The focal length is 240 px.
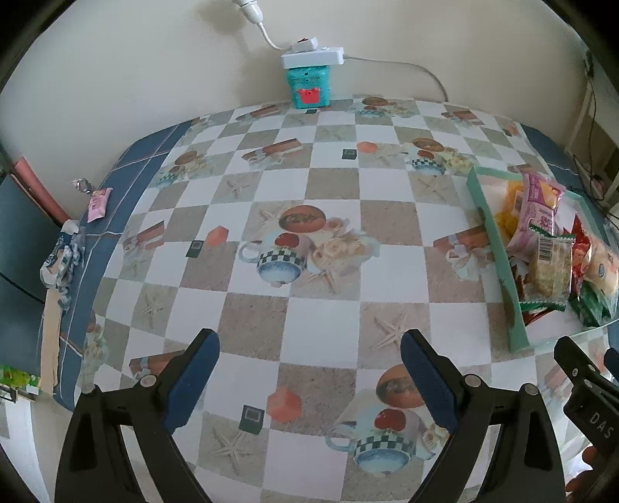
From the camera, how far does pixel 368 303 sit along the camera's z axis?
20.9cm

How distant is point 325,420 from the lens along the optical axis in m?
0.17

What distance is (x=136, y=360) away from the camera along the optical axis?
20.7 cm

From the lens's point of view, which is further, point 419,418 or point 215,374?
point 215,374

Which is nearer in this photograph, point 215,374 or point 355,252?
point 215,374

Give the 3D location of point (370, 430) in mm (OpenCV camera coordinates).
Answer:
(51, 134, 155)

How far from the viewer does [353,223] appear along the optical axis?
0.25 metres

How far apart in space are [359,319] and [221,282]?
0.479 feet

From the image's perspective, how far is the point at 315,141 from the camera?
0.34 meters

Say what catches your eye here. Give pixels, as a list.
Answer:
- white power strip (313, 58)

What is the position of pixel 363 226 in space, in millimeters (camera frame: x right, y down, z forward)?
(59, -43, 249)

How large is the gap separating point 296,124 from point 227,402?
0.43 metres

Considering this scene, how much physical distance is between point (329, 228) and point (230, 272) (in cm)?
11.6

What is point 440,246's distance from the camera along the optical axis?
22.4 cm

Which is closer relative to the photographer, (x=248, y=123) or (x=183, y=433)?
(x=183, y=433)

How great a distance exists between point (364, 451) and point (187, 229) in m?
0.32

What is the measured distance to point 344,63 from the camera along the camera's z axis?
35.4cm

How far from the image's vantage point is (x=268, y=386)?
18.4 centimetres
